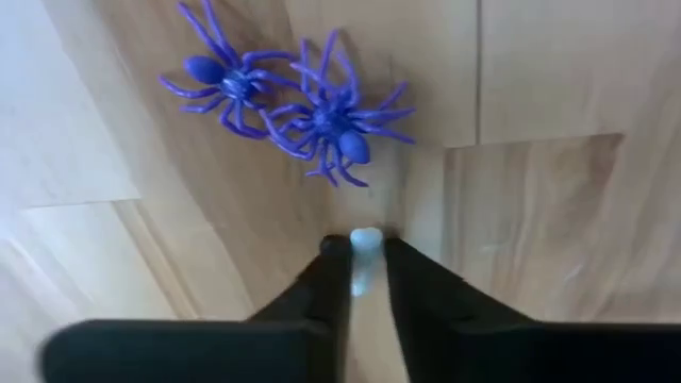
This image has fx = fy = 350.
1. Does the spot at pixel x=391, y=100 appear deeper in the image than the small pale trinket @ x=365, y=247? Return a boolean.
false
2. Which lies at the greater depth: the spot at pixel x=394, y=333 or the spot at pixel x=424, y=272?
the spot at pixel x=394, y=333
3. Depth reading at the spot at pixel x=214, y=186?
9.6 cm
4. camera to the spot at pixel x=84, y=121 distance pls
8.7 cm
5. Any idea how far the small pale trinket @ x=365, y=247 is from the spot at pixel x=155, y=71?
7.1 cm
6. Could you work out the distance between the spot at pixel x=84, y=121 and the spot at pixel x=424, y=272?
9.3 cm
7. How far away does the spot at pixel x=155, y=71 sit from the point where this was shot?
7.9 cm
